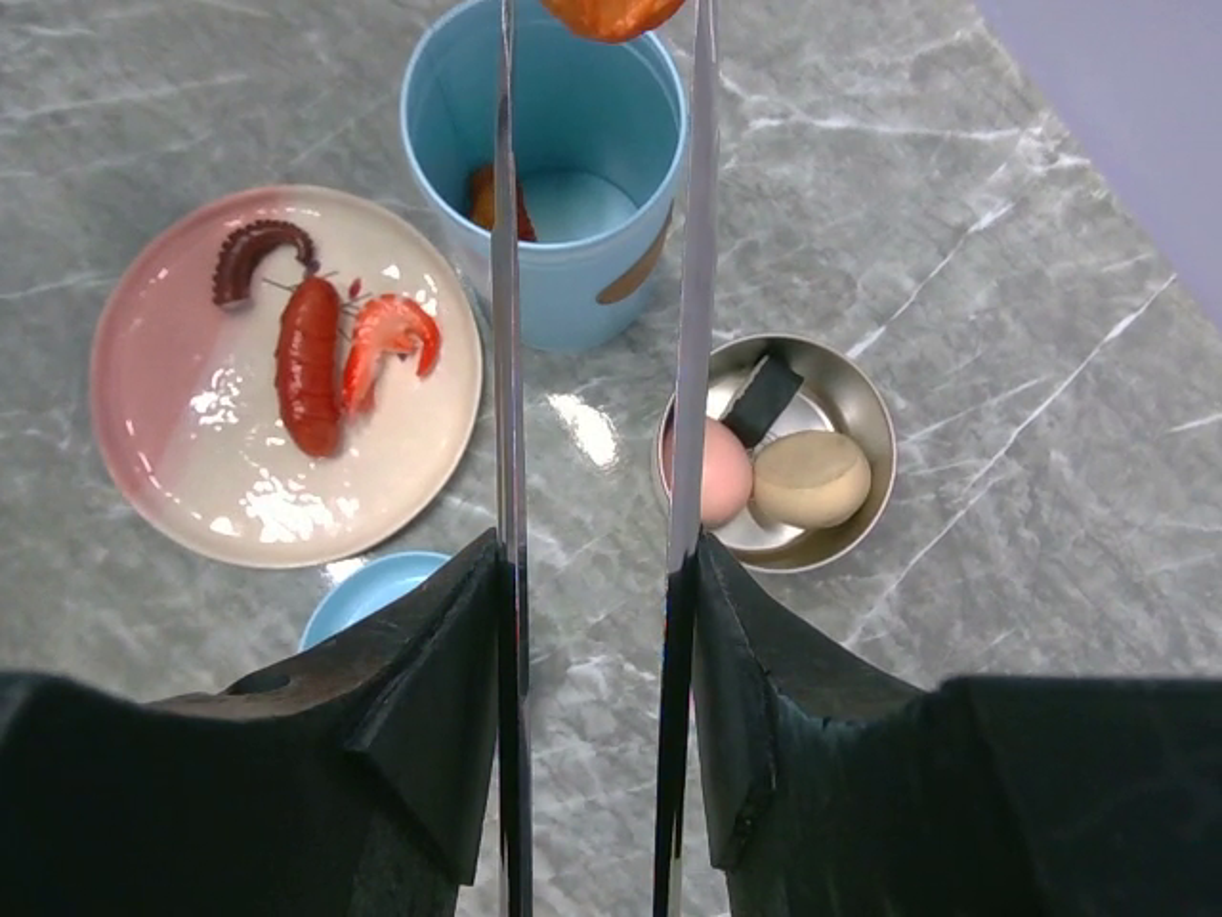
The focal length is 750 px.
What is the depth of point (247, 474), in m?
0.402
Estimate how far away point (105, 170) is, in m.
0.425
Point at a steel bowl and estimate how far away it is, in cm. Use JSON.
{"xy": [821, 558], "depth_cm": 35.5}
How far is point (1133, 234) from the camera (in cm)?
44.6
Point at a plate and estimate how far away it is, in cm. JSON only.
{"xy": [191, 421], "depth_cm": 40.4}
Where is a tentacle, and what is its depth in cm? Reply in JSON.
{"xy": [258, 255], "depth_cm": 41.2}
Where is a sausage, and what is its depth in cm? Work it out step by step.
Pixel: (308, 363)
Edges: (308, 276), (308, 455)
Apparent span = 455 - 276 = 179 px
Real span: about 9.5 cm
Distance = focal length * real span / apparent span = 750 * 9.5 / 179 = 39.8 cm
